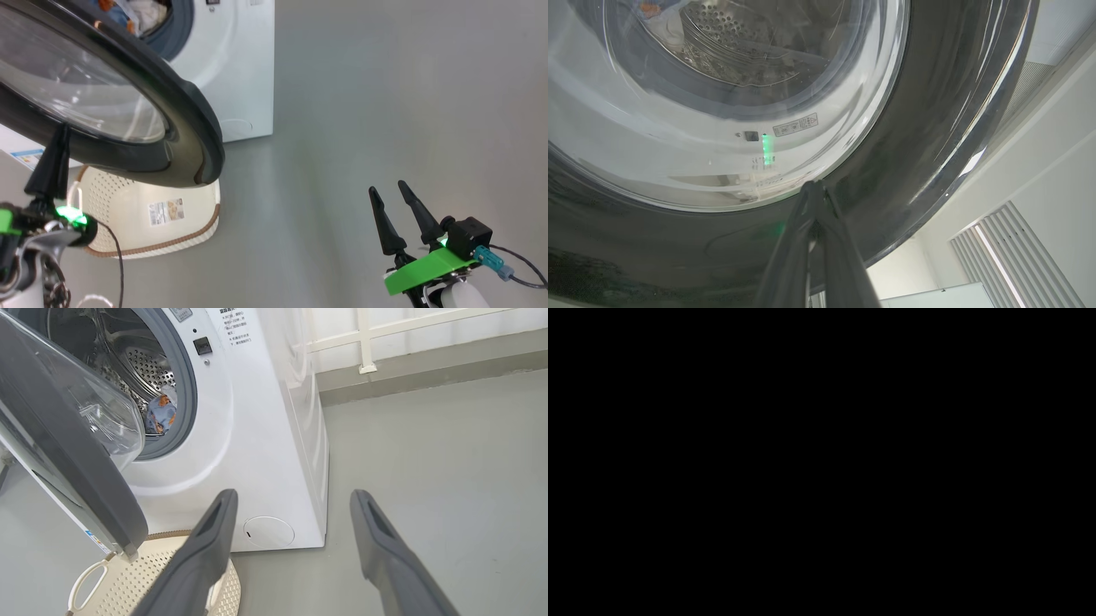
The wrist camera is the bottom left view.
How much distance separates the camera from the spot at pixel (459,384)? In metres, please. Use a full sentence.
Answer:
From where the picture was taken, the spot at pixel (459,384) is about 0.997 metres away.
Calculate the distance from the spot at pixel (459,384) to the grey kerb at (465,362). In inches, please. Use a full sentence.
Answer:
The distance of the spot at pixel (459,384) from the grey kerb at (465,362) is about 3.2 inches.
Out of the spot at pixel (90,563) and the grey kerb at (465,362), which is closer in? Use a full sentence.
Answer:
Between the spot at pixel (90,563) and the grey kerb at (465,362), the one more in the foreground is the spot at pixel (90,563).
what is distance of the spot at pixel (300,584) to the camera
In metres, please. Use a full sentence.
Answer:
The spot at pixel (300,584) appears at a camera distance of 0.556 metres.
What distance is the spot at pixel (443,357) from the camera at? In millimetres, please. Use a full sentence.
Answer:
The distance between the lens and the spot at pixel (443,357) is 1056 millimetres.
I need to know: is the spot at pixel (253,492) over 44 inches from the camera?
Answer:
No
